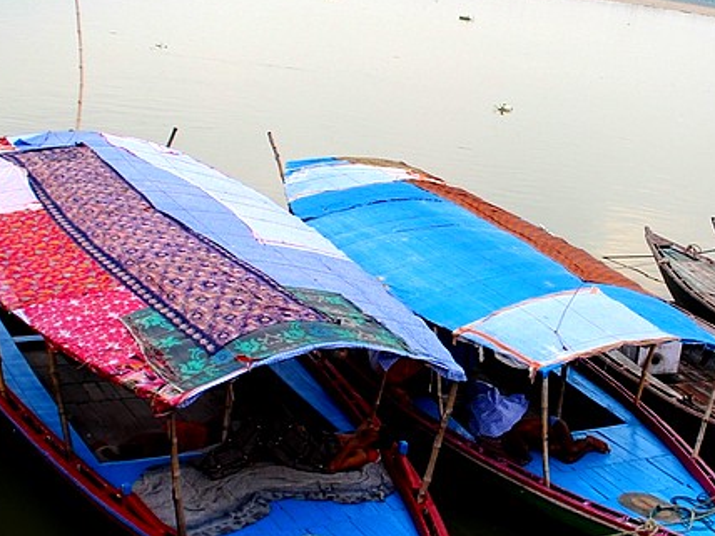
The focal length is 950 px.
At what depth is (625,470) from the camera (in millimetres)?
8162

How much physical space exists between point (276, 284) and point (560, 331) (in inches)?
89.6

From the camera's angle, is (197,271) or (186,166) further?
(186,166)

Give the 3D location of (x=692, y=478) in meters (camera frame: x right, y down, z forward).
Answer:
(2.95, 1.86, 8.07)

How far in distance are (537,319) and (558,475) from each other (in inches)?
55.3

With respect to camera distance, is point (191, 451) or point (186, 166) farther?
point (186, 166)

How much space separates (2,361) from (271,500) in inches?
133

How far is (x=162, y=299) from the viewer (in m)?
6.87

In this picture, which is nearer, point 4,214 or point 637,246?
point 4,214

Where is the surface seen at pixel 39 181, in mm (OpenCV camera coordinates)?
(-2958, -811, 9375)

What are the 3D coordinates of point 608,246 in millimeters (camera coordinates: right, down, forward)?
(4556, -397, 16880)

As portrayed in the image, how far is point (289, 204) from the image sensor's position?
1163 centimetres

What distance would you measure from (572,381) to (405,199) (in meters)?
3.09

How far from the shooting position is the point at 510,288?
27.2ft

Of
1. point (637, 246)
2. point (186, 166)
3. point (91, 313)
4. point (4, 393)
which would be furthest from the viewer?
point (637, 246)

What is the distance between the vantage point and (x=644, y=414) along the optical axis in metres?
8.96

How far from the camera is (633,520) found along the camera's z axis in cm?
739

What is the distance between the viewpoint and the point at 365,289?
7884 mm

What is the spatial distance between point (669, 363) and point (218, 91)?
17404 millimetres

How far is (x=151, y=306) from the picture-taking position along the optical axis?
6.81 metres

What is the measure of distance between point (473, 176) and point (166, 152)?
10395 mm

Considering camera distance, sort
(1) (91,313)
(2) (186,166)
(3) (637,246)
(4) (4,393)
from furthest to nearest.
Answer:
(3) (637,246) > (2) (186,166) > (4) (4,393) > (1) (91,313)

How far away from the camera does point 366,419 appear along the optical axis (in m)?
8.26
